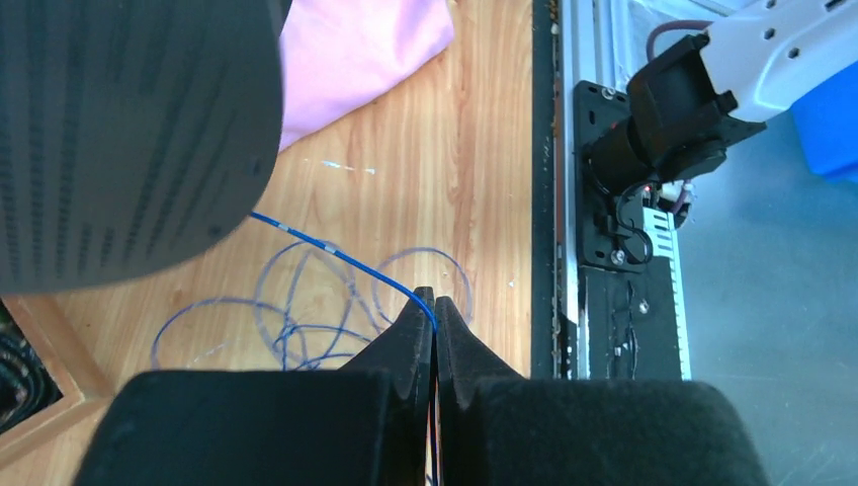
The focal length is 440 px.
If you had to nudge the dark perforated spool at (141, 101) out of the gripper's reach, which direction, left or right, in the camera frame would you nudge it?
left

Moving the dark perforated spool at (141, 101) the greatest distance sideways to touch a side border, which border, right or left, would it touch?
right

